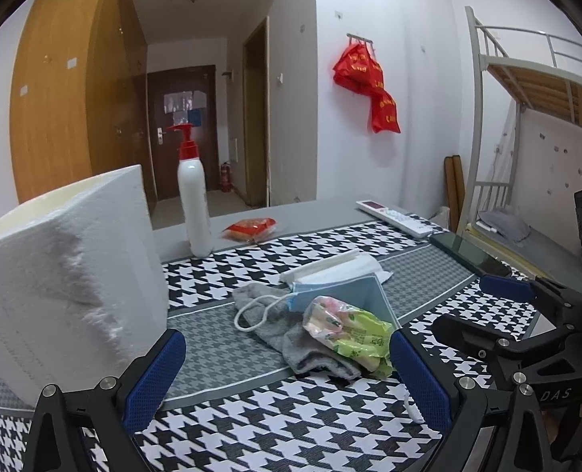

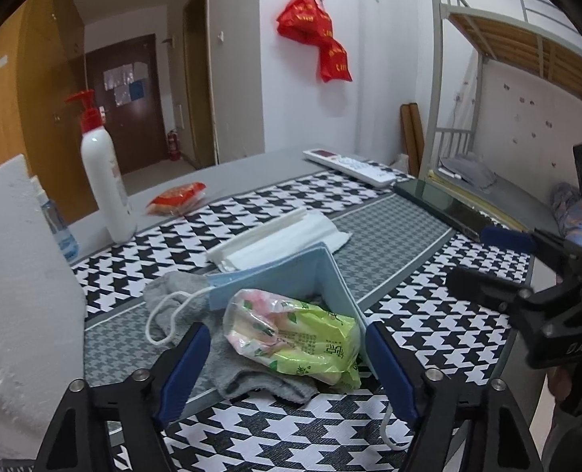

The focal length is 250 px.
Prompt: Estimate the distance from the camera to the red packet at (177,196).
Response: 305 mm

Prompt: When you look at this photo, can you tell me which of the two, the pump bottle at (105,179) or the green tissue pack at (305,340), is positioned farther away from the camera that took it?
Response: The pump bottle

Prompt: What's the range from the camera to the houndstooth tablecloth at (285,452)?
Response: 96 mm

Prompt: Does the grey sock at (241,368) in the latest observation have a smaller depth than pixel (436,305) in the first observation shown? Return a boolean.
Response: True

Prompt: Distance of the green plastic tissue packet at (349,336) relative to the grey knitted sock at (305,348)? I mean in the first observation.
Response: 37 mm

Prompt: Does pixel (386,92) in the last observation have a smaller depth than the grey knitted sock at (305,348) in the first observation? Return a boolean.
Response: False

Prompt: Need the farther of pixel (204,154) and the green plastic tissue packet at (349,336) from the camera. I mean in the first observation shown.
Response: Pixel (204,154)

